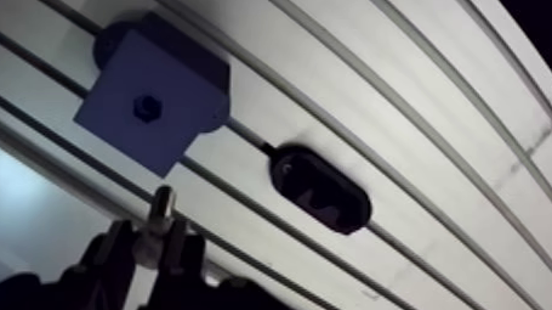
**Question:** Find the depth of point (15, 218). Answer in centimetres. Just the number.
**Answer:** 38.1

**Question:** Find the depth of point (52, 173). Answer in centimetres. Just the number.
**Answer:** 37.1

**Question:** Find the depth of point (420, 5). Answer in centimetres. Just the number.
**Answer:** 33.6

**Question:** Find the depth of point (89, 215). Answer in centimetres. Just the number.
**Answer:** 38.5

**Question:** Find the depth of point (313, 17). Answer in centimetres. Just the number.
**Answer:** 33.7

